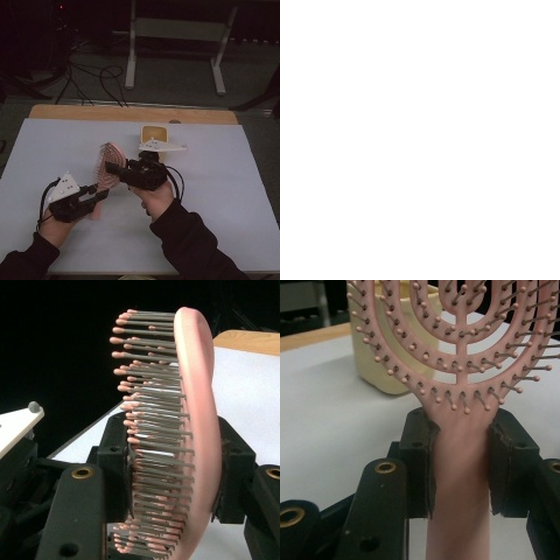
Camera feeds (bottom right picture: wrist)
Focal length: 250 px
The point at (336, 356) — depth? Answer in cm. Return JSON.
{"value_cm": 37.2}
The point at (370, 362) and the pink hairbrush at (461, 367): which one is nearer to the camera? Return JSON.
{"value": "pink hairbrush at (461, 367)"}
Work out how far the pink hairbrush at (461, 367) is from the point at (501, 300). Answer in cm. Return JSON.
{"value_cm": 2.5}
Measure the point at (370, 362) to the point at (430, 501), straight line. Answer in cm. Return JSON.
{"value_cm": 23.1}
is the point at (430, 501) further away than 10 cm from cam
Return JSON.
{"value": false}
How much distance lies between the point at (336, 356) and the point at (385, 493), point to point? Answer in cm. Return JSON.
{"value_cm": 34.7}
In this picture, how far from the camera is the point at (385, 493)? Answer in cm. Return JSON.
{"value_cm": 6.2}
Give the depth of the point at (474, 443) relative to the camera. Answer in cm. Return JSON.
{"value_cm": 9.3}
